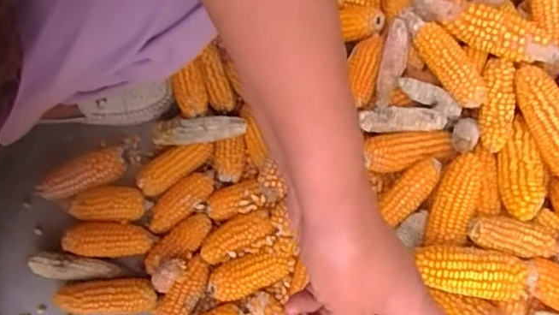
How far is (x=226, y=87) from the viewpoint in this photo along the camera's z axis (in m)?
0.65

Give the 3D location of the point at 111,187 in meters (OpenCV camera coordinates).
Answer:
(-0.188, 0.034, 0.619)

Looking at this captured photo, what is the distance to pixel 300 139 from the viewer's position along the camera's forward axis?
0.29 meters

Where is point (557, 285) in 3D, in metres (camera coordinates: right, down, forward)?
(0.259, 0.120, 0.540)

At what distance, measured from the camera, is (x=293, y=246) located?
0.60m

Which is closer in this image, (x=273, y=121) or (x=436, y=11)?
(x=273, y=121)

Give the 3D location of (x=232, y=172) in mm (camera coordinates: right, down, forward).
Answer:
(-53, 17, 628)

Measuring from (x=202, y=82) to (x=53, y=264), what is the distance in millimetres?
260

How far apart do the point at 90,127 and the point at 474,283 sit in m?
0.46

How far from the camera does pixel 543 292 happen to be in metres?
0.55

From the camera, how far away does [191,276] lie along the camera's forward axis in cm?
58.8

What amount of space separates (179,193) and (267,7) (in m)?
0.38

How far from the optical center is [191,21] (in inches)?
14.73

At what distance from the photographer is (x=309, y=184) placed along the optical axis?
0.29 m

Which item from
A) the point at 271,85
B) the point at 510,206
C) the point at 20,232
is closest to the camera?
the point at 271,85

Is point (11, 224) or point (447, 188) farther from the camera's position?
point (11, 224)

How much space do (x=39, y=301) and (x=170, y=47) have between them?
0.37 metres

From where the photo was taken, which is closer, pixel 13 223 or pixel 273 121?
pixel 273 121

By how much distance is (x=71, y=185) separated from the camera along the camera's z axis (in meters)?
0.61

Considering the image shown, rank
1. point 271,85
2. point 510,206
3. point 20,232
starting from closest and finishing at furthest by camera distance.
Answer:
point 271,85 < point 510,206 < point 20,232

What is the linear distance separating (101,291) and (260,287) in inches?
6.62

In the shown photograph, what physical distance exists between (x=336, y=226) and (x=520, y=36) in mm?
395

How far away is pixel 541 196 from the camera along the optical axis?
556 millimetres
